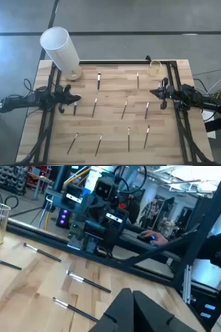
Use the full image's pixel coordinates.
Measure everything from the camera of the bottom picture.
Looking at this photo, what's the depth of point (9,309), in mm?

About 277 mm

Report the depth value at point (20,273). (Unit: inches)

About 14.2 in

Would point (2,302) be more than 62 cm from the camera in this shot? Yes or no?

No

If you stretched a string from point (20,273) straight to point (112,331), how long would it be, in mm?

About 339 mm

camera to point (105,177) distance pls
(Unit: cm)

About 53.0 cm

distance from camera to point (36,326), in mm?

About 265 mm

